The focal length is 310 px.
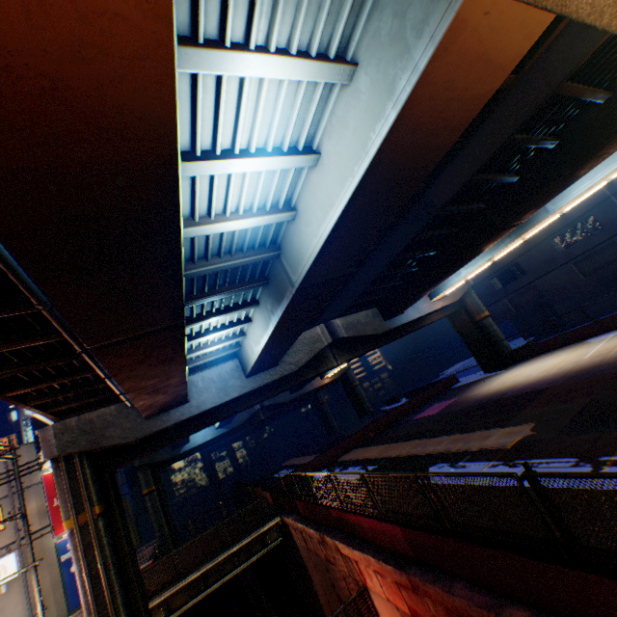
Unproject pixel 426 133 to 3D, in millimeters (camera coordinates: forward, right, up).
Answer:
(5602, 2144, 3177)

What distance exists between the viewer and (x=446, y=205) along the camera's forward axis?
13.8 metres

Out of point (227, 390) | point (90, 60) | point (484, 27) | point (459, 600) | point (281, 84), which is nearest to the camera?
point (90, 60)

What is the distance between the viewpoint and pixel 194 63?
4070mm

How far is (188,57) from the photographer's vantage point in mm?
3984

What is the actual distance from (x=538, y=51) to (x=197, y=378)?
1830cm

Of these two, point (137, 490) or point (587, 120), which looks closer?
point (587, 120)

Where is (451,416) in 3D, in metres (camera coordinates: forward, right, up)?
(19.50, 9.05, -6.86)

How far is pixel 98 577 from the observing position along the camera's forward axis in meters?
13.1

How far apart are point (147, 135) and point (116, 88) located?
0.53 metres

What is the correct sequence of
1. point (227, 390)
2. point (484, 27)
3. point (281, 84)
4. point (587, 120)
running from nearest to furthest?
point (484, 27) → point (281, 84) → point (587, 120) → point (227, 390)

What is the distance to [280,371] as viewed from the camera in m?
19.0

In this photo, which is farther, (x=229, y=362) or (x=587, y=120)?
(x=229, y=362)

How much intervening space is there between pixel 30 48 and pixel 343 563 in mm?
14852

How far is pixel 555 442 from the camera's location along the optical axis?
9.75 meters

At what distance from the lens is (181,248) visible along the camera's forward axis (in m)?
5.29

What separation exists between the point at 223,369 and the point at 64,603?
19388mm

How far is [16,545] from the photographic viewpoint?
20484 mm

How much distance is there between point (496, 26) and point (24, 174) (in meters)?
6.12

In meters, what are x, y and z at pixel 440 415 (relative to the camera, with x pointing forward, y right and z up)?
(21.34, 9.10, -7.44)

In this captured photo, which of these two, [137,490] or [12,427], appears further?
[137,490]

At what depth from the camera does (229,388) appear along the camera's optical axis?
57.6 ft

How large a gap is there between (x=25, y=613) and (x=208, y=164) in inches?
1190
